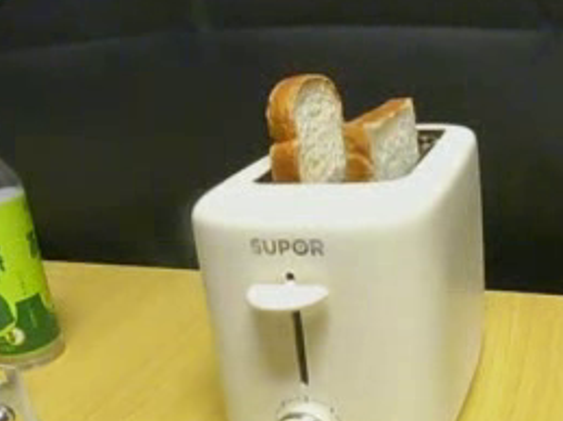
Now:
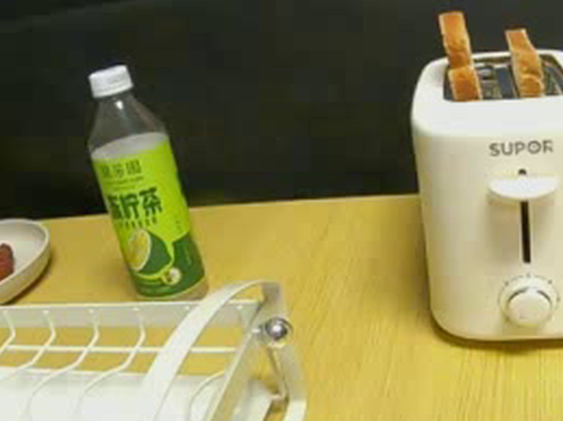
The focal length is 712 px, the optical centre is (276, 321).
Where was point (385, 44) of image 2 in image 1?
hidden
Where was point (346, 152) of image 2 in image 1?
hidden
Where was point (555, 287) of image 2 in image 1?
[336, 416]
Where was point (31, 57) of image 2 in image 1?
out of view
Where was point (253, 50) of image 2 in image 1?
[180, 105]
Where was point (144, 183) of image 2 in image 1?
out of view
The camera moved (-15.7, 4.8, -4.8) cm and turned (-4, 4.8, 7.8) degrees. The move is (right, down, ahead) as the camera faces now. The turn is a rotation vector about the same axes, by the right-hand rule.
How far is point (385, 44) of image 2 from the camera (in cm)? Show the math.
Match in image 1: hidden, so can't triangulate
Depth ≈ 64.5 cm
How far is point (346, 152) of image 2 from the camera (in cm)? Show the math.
Match in image 1: hidden, so can't triangulate
Depth ≈ 72.4 cm
